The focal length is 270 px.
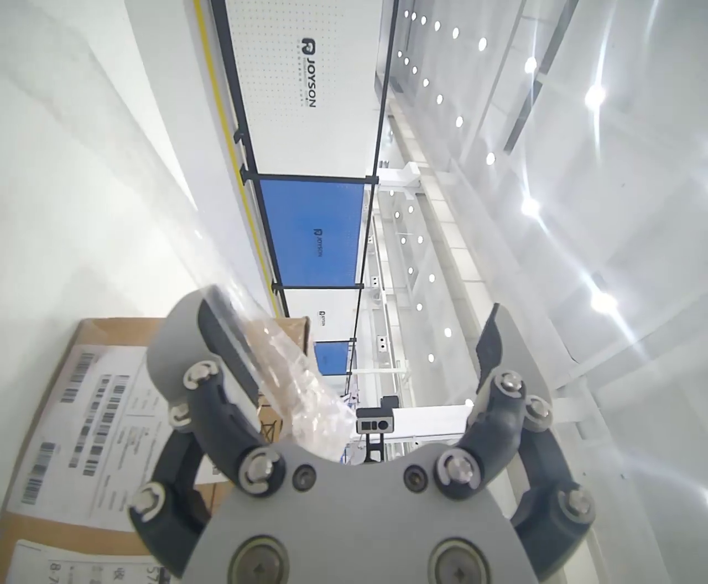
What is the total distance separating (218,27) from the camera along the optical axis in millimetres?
1530

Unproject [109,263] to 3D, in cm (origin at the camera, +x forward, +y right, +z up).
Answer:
(20.5, -20.6, 2.3)

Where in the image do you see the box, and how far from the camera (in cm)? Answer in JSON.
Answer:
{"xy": [100, 332], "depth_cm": 18.1}

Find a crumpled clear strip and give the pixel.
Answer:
[287,376]

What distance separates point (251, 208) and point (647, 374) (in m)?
6.877

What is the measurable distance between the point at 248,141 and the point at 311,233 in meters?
1.010

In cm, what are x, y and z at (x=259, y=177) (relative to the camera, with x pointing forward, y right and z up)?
(230.8, -90.1, 101.5)

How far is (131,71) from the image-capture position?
0.214 m

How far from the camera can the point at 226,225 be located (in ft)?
6.538

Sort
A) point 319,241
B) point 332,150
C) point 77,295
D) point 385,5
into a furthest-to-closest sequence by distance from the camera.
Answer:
point 319,241 → point 332,150 → point 385,5 → point 77,295

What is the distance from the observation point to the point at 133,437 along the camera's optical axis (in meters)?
0.150

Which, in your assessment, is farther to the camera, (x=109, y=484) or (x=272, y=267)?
(x=272, y=267)

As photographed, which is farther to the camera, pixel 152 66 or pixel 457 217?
pixel 457 217

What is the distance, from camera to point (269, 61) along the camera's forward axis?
1688mm

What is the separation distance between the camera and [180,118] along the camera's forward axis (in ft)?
4.387

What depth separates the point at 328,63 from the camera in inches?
67.89

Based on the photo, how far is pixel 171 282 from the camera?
11.39 inches

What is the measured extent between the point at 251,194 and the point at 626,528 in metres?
7.771

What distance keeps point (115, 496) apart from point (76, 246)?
0.165 meters
